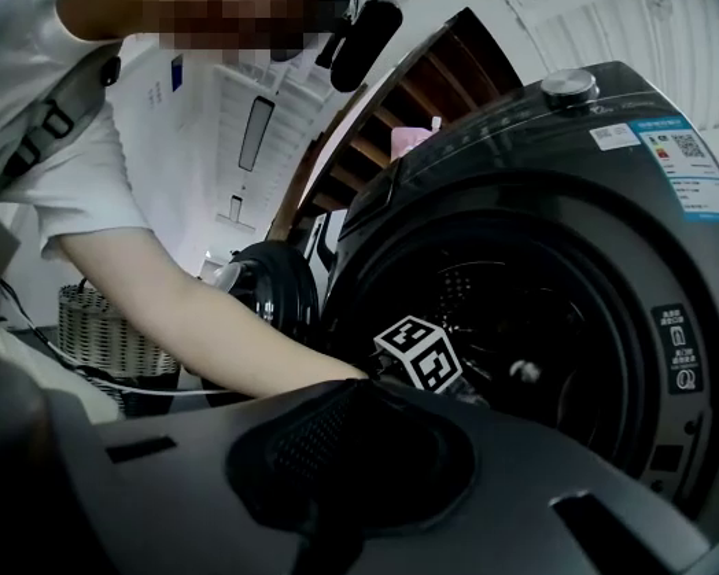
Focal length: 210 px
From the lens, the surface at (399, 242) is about 0.29 meters away.
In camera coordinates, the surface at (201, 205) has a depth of 2.96 meters.
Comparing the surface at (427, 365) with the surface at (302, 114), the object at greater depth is the surface at (302, 114).
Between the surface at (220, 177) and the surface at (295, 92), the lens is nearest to the surface at (295, 92).
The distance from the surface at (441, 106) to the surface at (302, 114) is 1.53 meters.
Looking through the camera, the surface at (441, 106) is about 1.22 meters away.
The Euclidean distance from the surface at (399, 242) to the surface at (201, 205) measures 4.15 meters.
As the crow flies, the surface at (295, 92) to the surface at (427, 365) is 2.60 meters.
